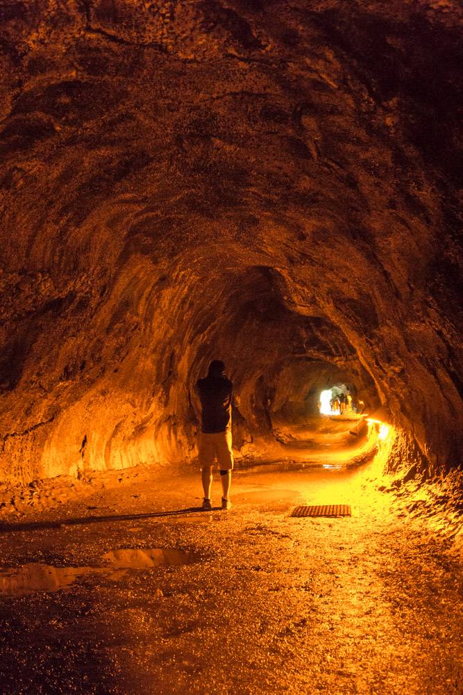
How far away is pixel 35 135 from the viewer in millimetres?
4758

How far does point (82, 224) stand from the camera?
619 cm

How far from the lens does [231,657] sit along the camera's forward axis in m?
2.67

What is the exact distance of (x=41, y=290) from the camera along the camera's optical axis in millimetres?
6250

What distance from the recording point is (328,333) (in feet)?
45.9

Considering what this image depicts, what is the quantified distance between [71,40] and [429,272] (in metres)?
3.24

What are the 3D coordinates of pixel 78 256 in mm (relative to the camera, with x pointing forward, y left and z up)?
(6441, 1756, 1045)

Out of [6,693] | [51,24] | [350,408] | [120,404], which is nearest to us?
[6,693]

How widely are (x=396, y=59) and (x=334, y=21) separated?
478 millimetres

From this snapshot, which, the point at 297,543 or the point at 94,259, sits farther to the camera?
the point at 94,259

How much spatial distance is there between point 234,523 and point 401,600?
2.46 m

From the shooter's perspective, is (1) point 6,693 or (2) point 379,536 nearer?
(1) point 6,693

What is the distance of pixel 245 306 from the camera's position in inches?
453

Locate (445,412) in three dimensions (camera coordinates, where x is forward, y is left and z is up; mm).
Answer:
(5500, -2089, -634)

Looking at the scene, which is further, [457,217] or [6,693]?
[457,217]

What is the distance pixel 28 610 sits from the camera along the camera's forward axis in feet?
10.6

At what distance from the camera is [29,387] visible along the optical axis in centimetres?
686

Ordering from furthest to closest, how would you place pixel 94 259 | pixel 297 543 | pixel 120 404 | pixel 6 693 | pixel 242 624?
pixel 120 404 → pixel 94 259 → pixel 297 543 → pixel 242 624 → pixel 6 693

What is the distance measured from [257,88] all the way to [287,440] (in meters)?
11.2

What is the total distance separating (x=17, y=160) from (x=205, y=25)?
6.83ft

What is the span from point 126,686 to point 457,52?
3840 mm

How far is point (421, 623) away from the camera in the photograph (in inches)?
117

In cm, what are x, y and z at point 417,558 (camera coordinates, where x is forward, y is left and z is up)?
(392, -130, -147)
